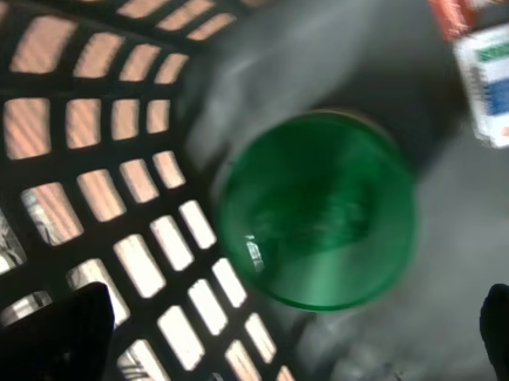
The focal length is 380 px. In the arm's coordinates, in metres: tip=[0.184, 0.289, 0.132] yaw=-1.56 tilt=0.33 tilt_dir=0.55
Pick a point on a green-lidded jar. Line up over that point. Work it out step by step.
Green-lidded jar: at (318, 210)
Where the gripper would land: (309, 256)
Error right in the image: about 0.002 m
Error up in the image: about 0.016 m
Image right, in the arm's axes = (cos(yaw), sin(yaw)) = (cos(-1.56), sin(-1.56)) = (0.011, -1.000)
Image up, in the arm's axes = (-sin(yaw), cos(yaw)) = (1.000, 0.011)
Move = error right * image right + error up * image up = 0.002 * (0.011, -1.000) + 0.016 * (1.000, 0.011) = (0.016, -0.002) m
Target = tip + move = (0.184, 0.289) + (0.016, -0.002) = (0.200, 0.287) m
Length of the move = sqrt(0.016^2 + (-0.002)^2) = 0.016 m
Lined up to begin with (within 0.02 m)? 0.016 < 0.02, so yes
